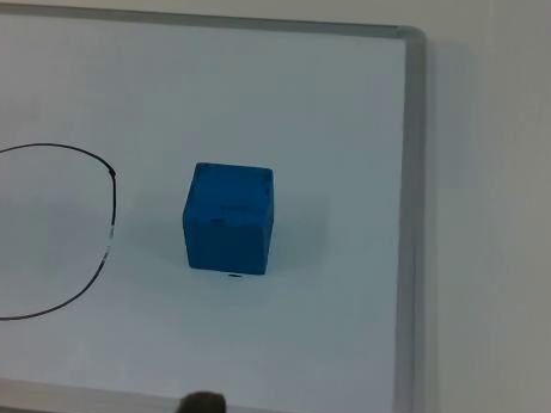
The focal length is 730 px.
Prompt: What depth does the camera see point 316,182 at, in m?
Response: 0.518 m

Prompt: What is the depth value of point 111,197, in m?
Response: 0.512 m

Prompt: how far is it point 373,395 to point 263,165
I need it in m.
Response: 0.196 m

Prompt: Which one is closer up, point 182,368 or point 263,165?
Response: point 182,368

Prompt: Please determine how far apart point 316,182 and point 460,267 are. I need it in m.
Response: 0.117 m

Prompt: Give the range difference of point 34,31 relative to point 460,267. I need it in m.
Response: 0.180 m

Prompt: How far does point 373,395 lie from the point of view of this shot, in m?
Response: 0.405 m

